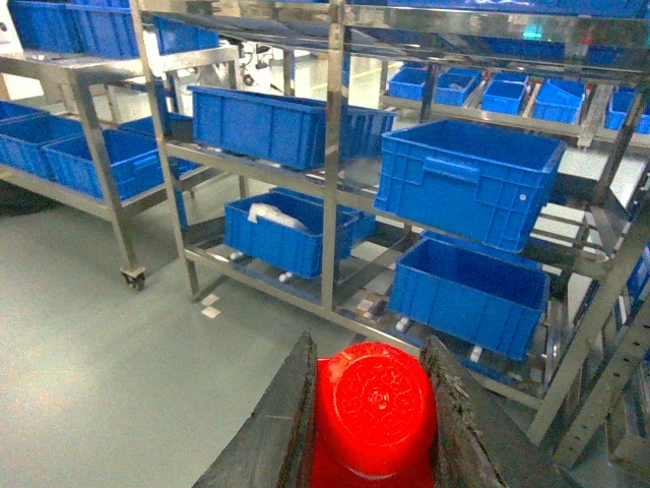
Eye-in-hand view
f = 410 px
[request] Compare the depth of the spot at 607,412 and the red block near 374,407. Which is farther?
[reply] The spot at 607,412
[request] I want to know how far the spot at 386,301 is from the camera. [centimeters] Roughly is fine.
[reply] Approx. 147 centimeters
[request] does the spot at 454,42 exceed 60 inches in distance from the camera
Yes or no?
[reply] No
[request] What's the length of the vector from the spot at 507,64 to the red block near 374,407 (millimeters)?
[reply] Approx. 1255 millimeters
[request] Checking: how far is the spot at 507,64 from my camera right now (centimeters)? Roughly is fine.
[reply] Approx. 110 centimeters
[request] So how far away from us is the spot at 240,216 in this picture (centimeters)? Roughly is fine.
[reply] Approx. 149 centimeters
